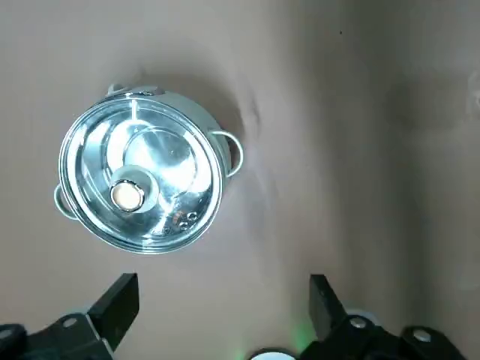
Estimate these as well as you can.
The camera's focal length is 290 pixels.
**How much farther forward along the tool axis is the handle at 215,133 than the fingertips? Give it in centimeters.**
About 31.0 cm.

**quick one: wrist camera frame, up or down for the fingers to point at the lid at 140,175**
Up.

**I'm the arm. In my wrist camera, how far is the handle at 215,133 above or below where I'm pointing? Give it in centimeters.**
9.1 cm up.

**What left-right shift would put the TCP in line with the lid at 140,175? Give it in centimeters.**
13.5 cm left.

**How far laterally do the gripper fingers have to travel to be aligned with the handle at 215,133? Give it in centimeters.**
3.7 cm left.

**Along the gripper's forward direction, how far do the fingertips have left to the lid at 140,175? Give it in centimeters.**
About 24.9 cm.

